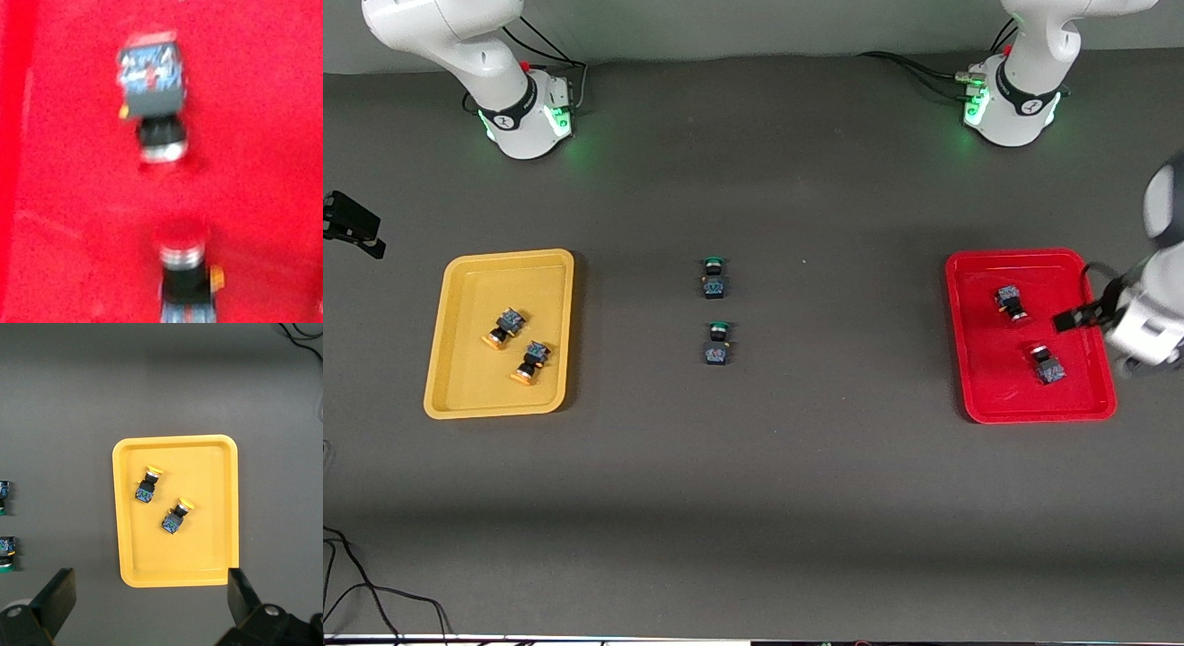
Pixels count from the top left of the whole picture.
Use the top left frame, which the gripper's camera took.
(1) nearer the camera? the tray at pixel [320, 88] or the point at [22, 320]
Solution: tray at pixel [320, 88]
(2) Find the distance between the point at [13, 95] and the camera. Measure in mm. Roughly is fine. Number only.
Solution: 349
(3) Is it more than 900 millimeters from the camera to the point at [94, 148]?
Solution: no
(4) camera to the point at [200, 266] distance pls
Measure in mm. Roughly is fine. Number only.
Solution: 366
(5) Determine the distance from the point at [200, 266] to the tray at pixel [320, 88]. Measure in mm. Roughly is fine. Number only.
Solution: 135
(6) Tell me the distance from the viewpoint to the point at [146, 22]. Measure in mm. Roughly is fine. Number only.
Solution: 337
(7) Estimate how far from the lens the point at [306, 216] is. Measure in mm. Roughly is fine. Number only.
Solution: 370
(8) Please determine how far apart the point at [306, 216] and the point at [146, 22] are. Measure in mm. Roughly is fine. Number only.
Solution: 161
